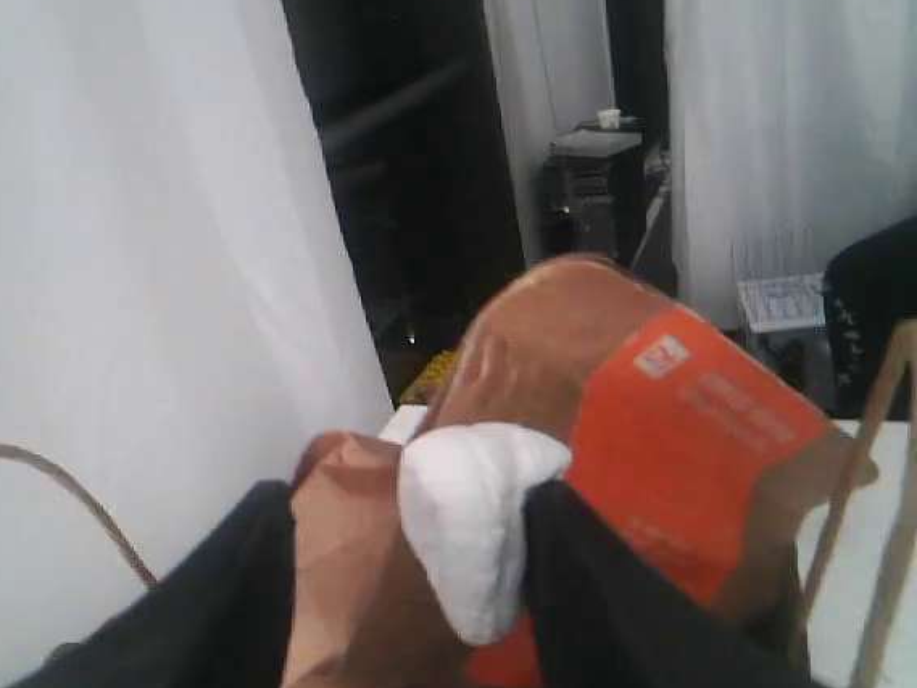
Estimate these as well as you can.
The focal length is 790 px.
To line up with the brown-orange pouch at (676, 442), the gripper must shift right.
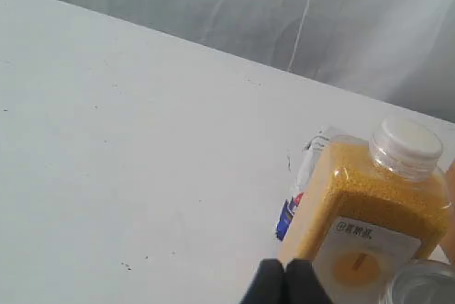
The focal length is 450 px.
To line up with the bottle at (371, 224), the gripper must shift right.
